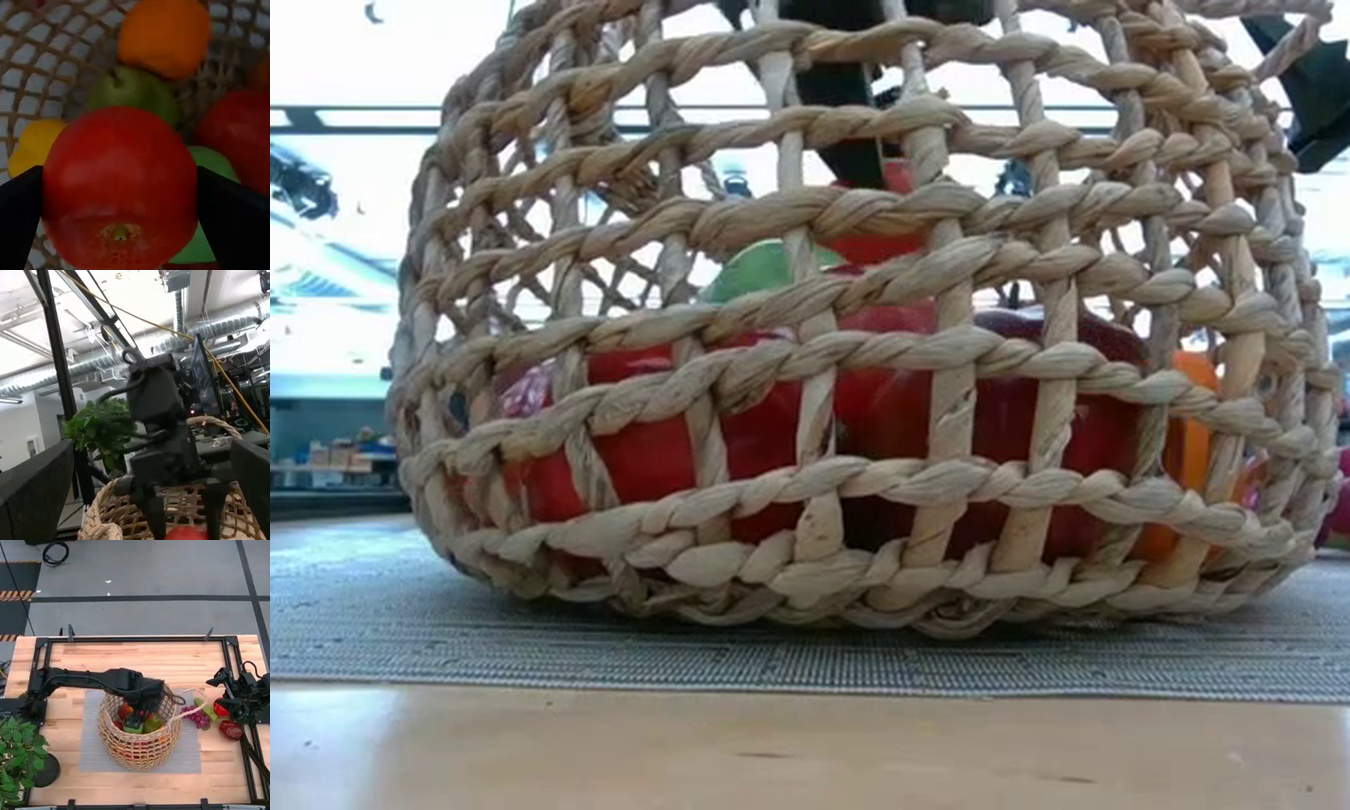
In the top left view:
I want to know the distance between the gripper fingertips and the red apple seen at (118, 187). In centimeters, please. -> Approximately 1.5 centimetres.
